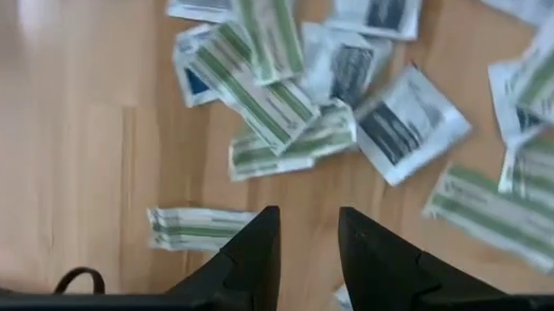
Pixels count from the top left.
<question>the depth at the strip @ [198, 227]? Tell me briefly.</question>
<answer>244 millimetres or so.</answer>
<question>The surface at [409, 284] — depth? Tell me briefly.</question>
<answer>Looks like 60 millimetres.</answer>
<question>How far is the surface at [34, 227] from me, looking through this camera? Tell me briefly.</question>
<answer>Roughly 279 millimetres from the viewpoint.</answer>
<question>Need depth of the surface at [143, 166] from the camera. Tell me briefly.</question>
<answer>The camera is 250 millimetres from the surface at [143, 166].</answer>
